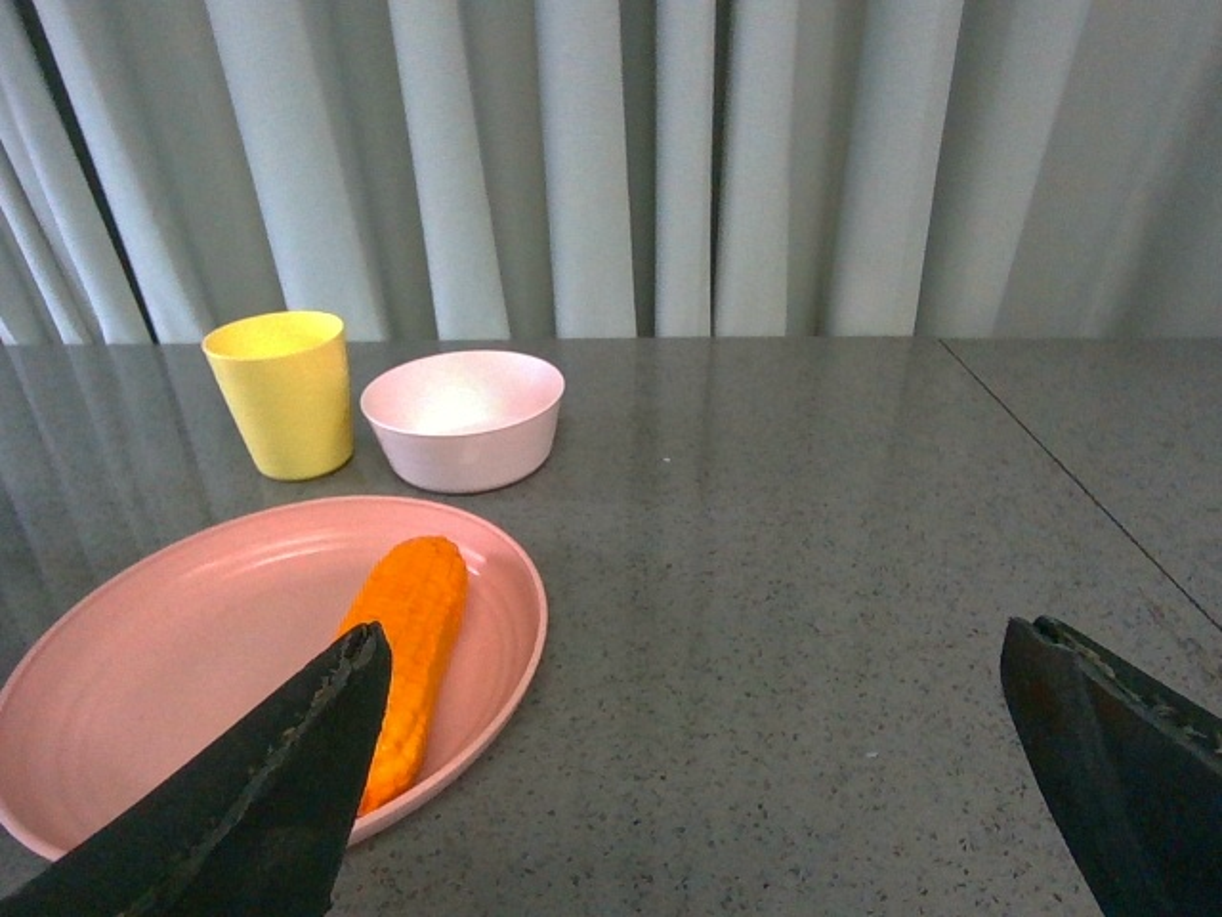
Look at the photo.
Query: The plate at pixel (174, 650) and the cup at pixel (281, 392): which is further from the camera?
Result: cup
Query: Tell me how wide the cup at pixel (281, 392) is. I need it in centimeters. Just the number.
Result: 6.8
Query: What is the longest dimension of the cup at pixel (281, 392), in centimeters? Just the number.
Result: 10.2
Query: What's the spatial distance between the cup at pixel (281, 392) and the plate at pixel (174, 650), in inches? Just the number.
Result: 6.0
